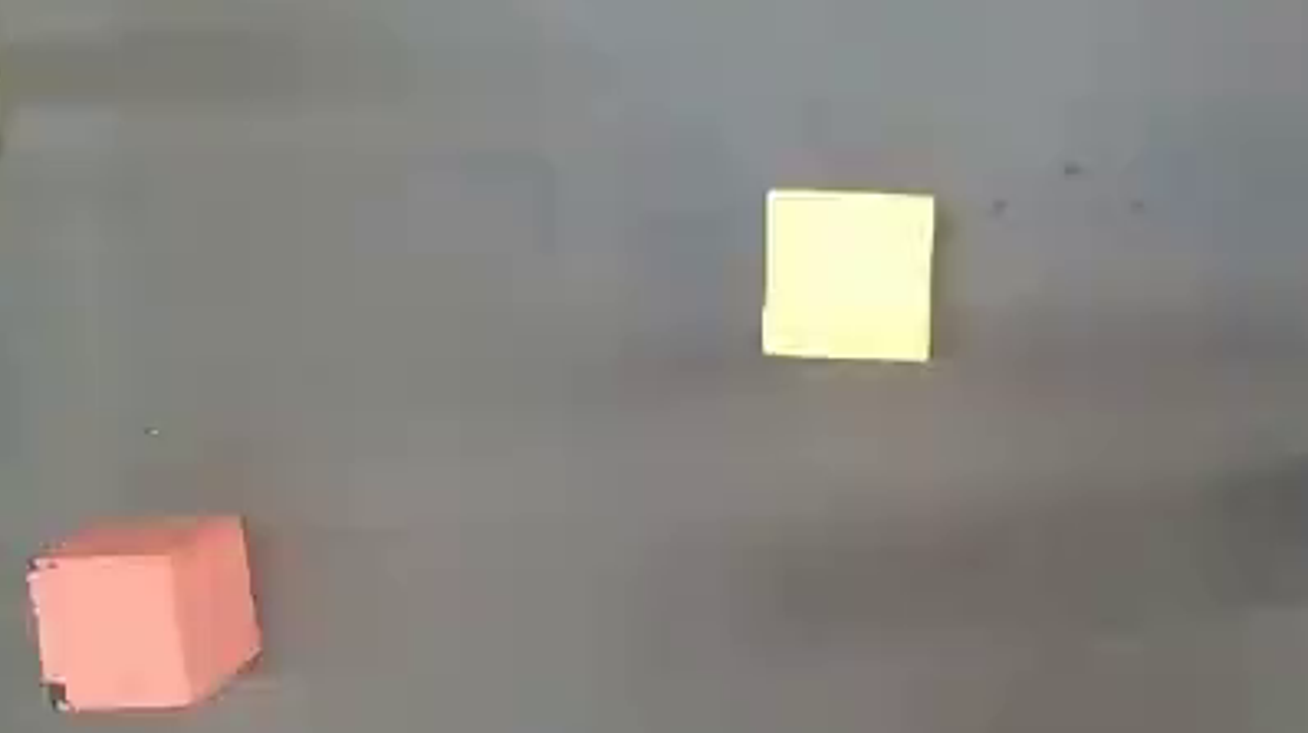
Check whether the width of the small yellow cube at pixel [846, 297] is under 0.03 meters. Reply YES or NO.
NO.
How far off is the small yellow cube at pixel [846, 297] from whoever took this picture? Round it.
I'd estimate 47 centimeters.
